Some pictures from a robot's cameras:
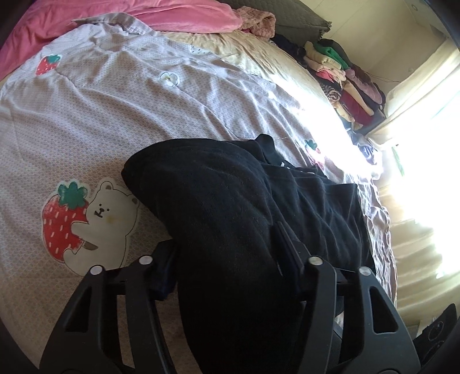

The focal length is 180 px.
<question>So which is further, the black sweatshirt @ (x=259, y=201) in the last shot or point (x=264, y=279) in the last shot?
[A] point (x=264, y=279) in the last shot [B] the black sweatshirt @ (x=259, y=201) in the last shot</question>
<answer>[B]</answer>
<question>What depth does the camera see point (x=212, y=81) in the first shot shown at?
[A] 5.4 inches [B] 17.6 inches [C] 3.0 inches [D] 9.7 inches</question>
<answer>[D]</answer>
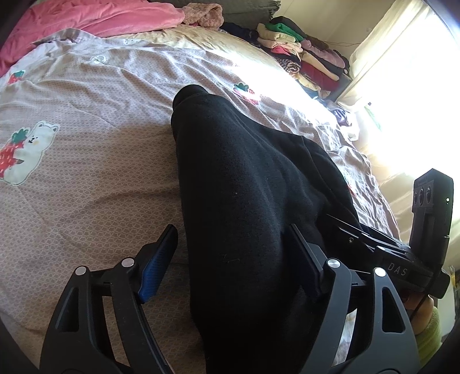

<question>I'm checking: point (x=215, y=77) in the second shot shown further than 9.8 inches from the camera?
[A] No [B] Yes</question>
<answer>[B]</answer>
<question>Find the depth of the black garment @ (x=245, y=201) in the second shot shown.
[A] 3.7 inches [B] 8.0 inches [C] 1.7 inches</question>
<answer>[A]</answer>
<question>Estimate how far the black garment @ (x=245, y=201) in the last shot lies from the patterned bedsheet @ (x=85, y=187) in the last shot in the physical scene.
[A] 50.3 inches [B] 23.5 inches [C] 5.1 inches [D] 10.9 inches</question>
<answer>[C]</answer>
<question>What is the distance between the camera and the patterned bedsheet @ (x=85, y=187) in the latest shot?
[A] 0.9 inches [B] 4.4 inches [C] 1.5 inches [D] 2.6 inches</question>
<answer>[B]</answer>
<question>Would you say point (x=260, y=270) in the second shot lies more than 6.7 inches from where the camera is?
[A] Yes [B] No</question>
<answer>[B]</answer>
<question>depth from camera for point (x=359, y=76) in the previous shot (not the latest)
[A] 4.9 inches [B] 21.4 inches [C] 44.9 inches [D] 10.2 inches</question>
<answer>[C]</answer>
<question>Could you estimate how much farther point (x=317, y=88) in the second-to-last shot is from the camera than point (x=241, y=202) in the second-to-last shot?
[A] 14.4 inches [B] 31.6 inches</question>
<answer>[B]</answer>
